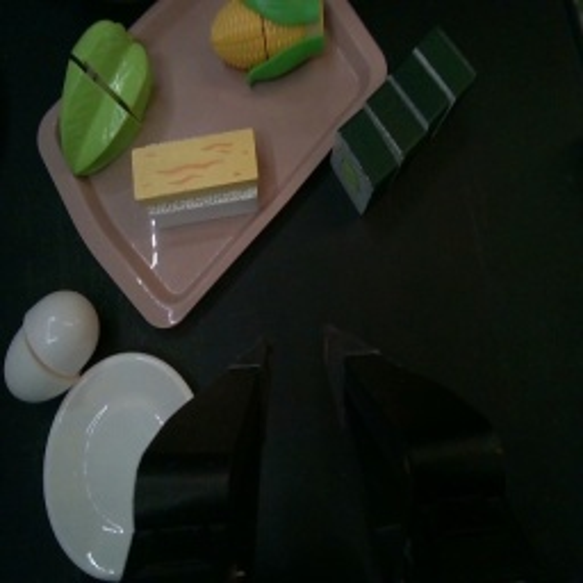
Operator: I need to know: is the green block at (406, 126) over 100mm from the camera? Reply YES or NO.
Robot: YES.
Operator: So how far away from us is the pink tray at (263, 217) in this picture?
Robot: Around 242mm.
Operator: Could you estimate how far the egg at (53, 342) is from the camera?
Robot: Around 203mm.
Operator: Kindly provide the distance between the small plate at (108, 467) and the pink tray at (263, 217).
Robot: Around 156mm.
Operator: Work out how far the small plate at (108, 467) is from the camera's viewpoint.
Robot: Around 220mm.
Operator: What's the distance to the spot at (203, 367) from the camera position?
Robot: Around 234mm.
